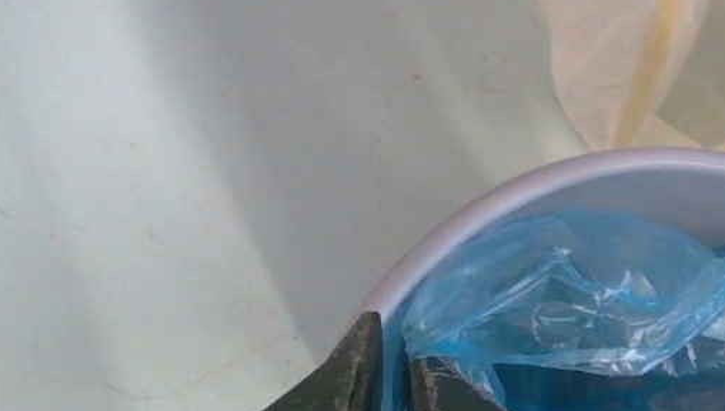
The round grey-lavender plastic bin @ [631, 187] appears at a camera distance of 7.8 inches.
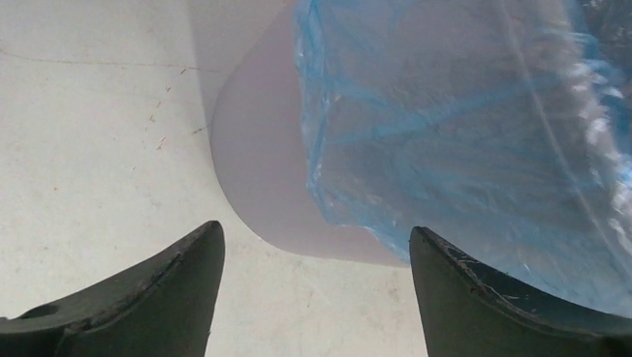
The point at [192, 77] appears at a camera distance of 12.8 inches.
